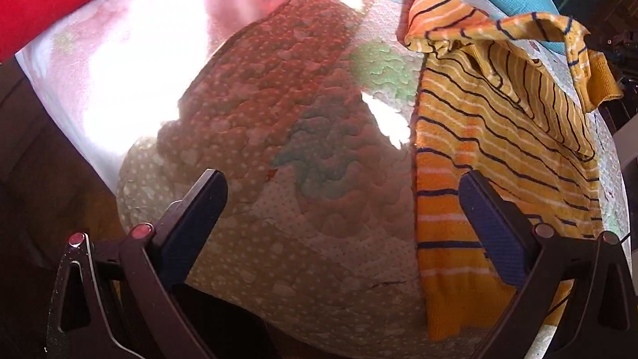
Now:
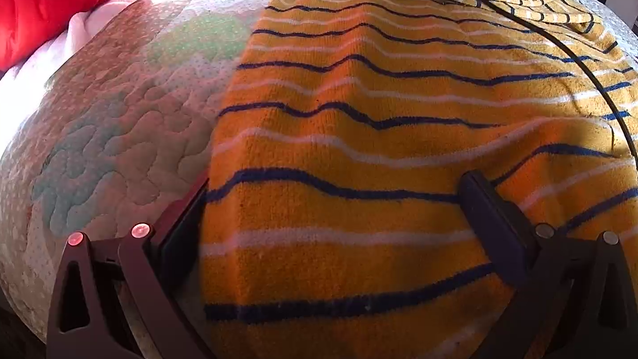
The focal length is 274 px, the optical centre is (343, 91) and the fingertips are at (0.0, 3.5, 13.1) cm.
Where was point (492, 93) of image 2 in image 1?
[518, 181]
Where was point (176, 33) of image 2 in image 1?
[364, 52]
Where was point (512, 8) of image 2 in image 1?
[549, 127]
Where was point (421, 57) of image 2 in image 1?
[496, 147]
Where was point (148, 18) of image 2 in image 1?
[334, 19]
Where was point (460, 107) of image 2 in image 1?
[505, 184]
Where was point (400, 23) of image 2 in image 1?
[493, 118]
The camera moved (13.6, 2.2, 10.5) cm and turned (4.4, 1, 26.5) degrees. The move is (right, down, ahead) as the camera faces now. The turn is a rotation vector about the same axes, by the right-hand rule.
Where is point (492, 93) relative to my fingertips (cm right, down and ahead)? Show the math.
Same point in image 1: (518, 181)
Lens distortion: too large to triangulate
Estimated depth ≈ 14.8 cm
Right of the camera ≈ 9.0 cm
Down from the camera ≈ 0.1 cm
From the fingertips = (right, down, depth) - fingertips = (9.0, 0.1, 14.8) - (0.0, 3.5, 13.1) = (9.0, -3.4, 1.7) cm
Is that point where the fingertips would close? no
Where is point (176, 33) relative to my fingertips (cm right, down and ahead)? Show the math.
Same point in image 1: (364, 52)
Lens distortion: too large to triangulate
Estimated depth ≈ 18.8 cm
Right of the camera ≈ -13.4 cm
Down from the camera ≈ -4.7 cm
From the fingertips = (right, down, depth) - fingertips = (-13.4, -4.7, 18.8) - (0.0, 3.5, 13.1) = (-13.4, -8.2, 5.7) cm
Is that point where the fingertips would close? no
